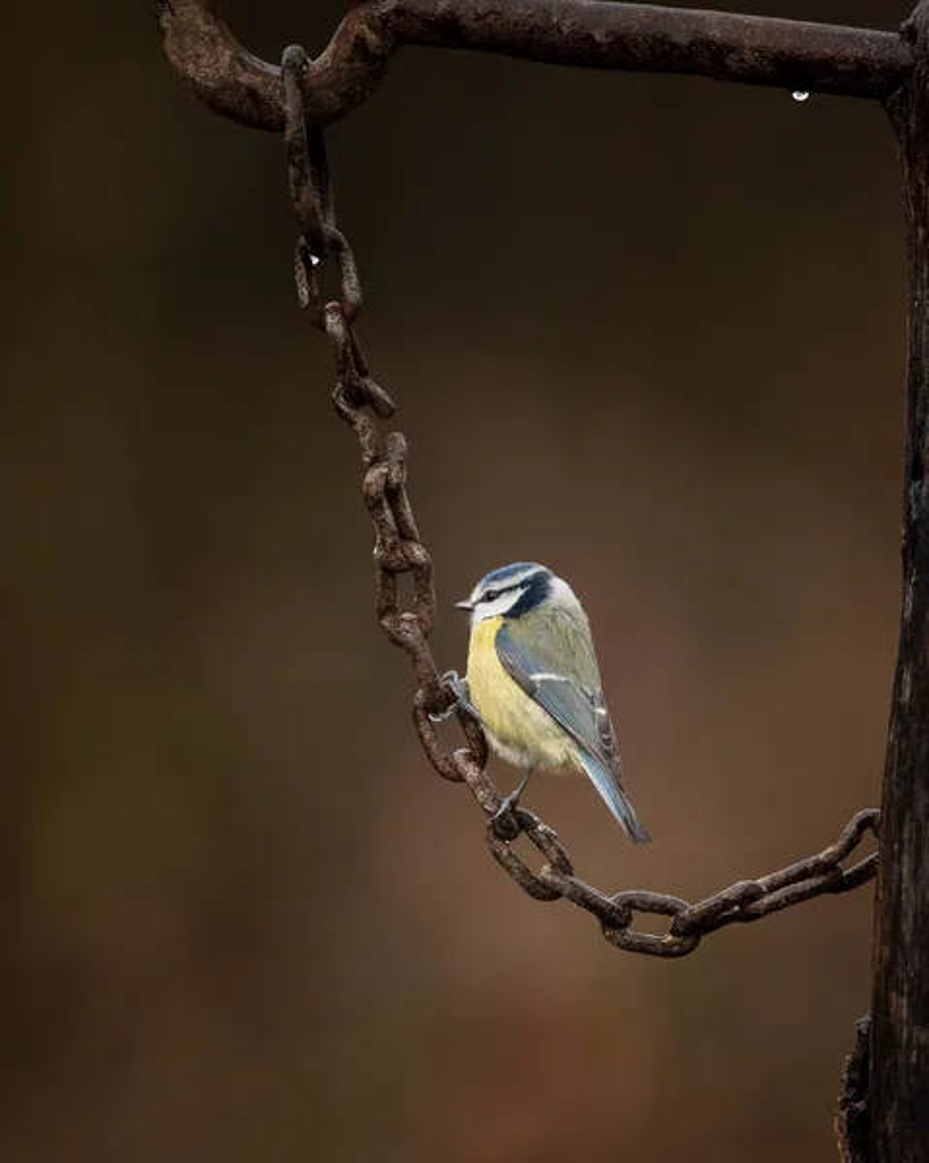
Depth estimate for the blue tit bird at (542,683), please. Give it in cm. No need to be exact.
Looks like 86 centimeters.
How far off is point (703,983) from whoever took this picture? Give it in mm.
It's roughly 1136 millimeters from the lens.
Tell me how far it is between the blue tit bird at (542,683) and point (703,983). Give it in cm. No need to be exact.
32 centimeters or so.
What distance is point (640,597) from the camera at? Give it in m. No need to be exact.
Close to 1.14 meters.
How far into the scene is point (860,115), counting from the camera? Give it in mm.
Point (860,115) sits about 1140 millimeters away.
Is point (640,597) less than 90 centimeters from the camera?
No.
